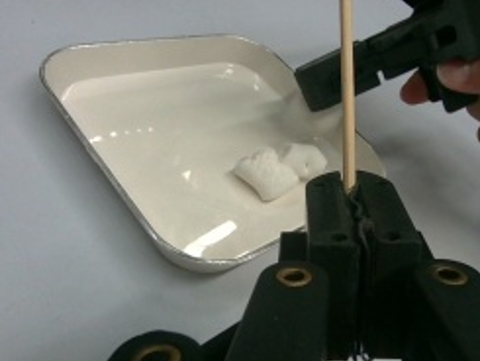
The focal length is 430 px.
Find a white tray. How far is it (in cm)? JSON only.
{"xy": [175, 104], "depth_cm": 24.9}
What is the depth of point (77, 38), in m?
0.257
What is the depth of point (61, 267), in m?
0.163
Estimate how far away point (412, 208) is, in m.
0.272
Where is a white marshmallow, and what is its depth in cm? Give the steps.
Position in the image: (273, 179)
Endpoints: (249, 156), (285, 192)
Apparent size = √((285 - 249)² + (192 - 156)²) = 51 px
Real size ≈ 2.7 cm
Distance = focal length × real size / apparent size = 430 × 2.7 / 51 = 22.8 cm
